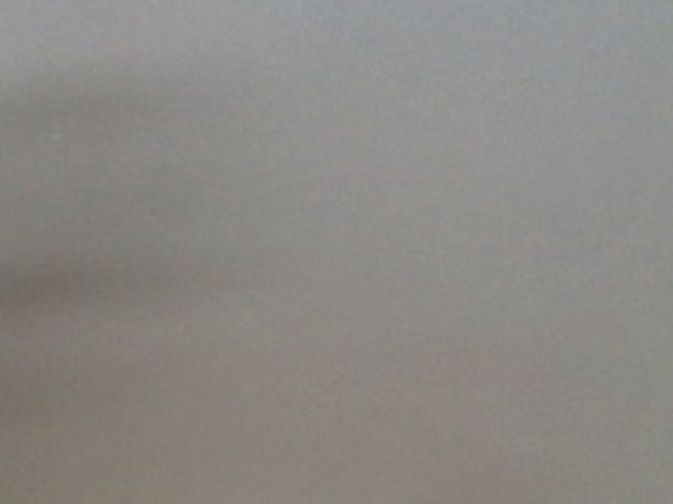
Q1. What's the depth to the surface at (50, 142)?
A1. 56.2 cm

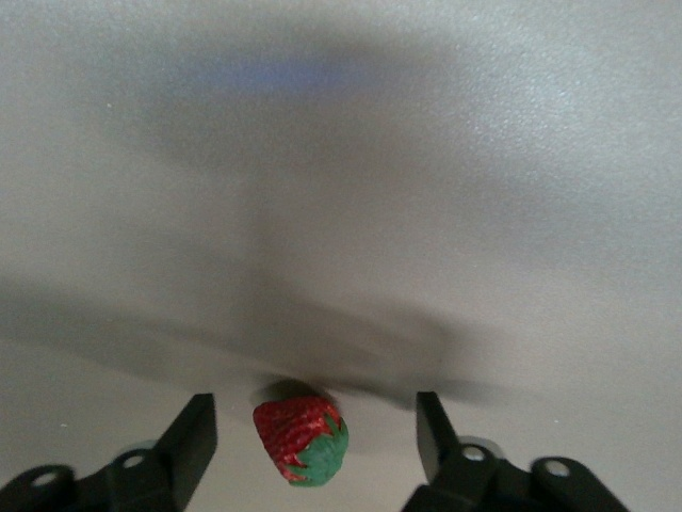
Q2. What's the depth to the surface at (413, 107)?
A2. 12.3 cm

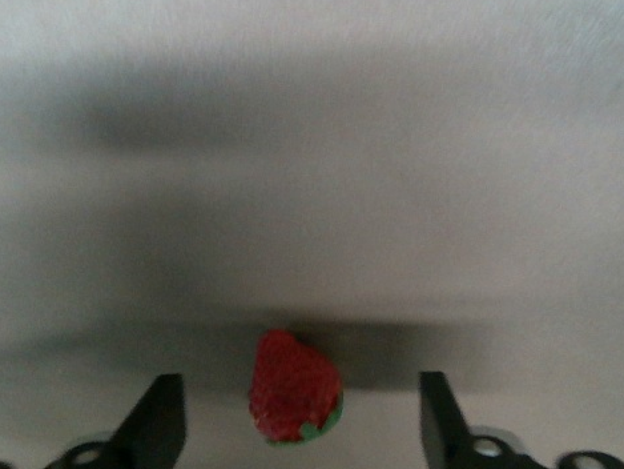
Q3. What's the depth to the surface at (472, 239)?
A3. 16.2 cm

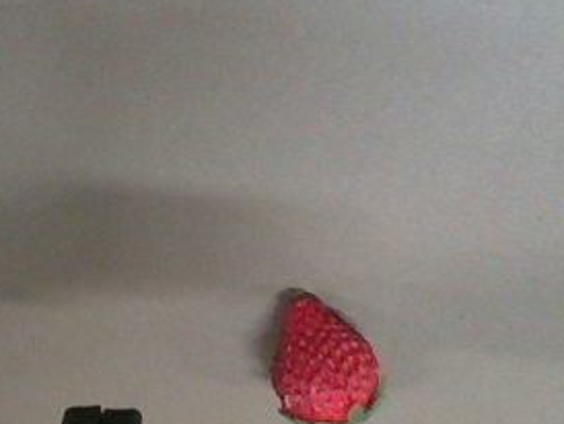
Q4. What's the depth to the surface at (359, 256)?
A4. 23.6 cm

